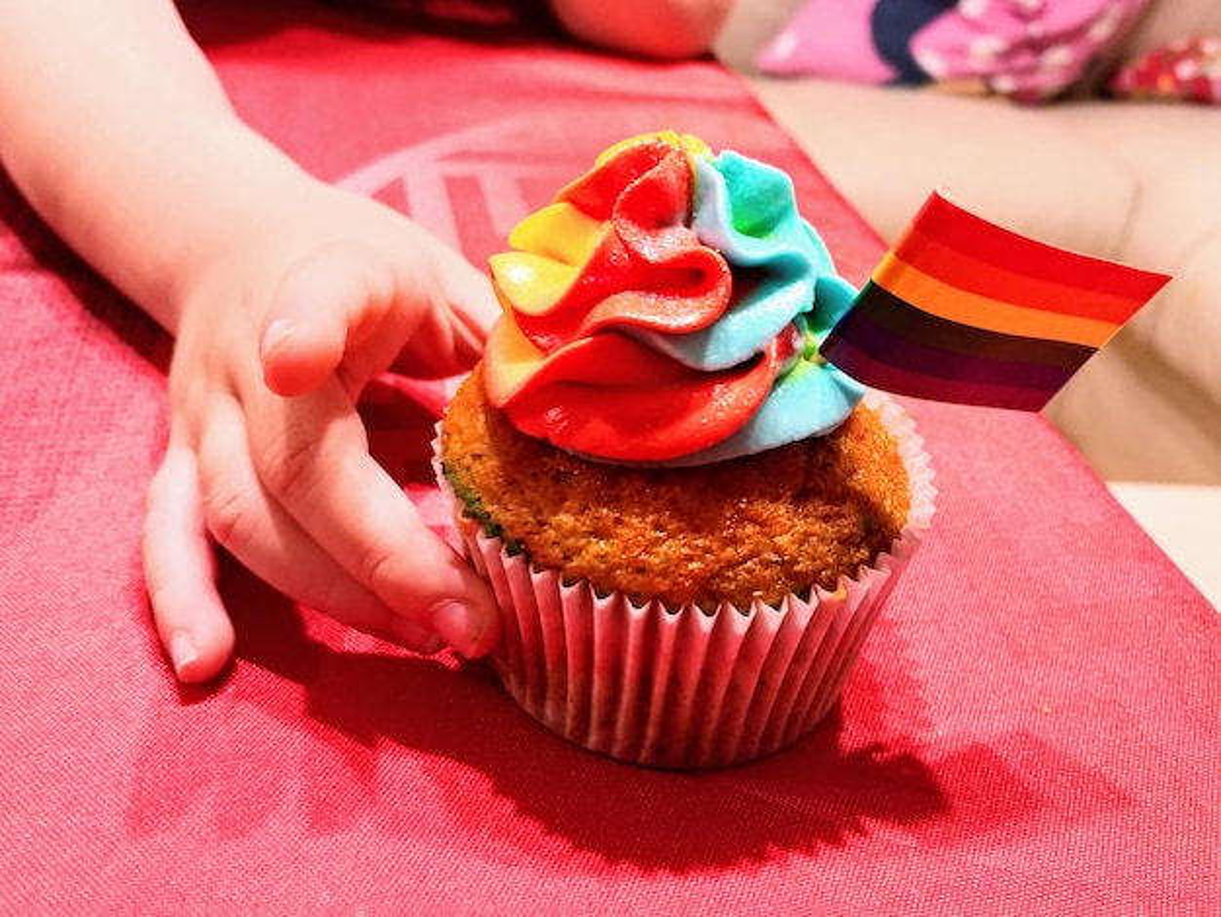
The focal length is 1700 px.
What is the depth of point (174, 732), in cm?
24.0
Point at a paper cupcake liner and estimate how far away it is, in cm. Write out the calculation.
Position in the image: (689, 650)
Edge pixels: (502, 681), (880, 607)
Size in pixels = sqrt((880 - 502)**2 + (681 - 607)**2) = 385 px
Real size ~ 5.5 cm
Distance = focal length * real size / size in pixels = 1700 * 5.5 / 385 = 24.3 cm
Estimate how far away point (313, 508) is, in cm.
24.3
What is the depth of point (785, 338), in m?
0.24
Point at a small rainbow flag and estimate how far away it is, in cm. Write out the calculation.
Position in the image: (984, 315)
Edge pixels: (831, 330), (1167, 279)
Size in pixels = sqrt((1167 - 831)**2 + (330 - 279)**2) = 340 px
Real size ~ 4.4 cm
Distance = focal length * real size / size in pixels = 1700 * 4.4 / 340 = 22.0 cm
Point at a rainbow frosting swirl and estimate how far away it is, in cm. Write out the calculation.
Position in the image: (668, 313)
Edge pixels: (496, 324), (851, 305)
Size in pixels = sqrt((851 - 496)**2 + (324 - 305)**2) = 356 px
Real size ~ 4.9 cm
Distance = focal length * real size / size in pixels = 1700 * 4.9 / 356 = 23.4 cm
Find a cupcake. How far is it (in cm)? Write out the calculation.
Position in the image: (677, 461)
Edge pixels: (648, 139), (701, 765)
Size in pixels = sqrt((701 - 648)**2 + (765 - 139)**2) = 628 px
Real size ~ 8.7 cm
Distance = focal length * real size / size in pixels = 1700 * 8.7 / 628 = 23.6 cm
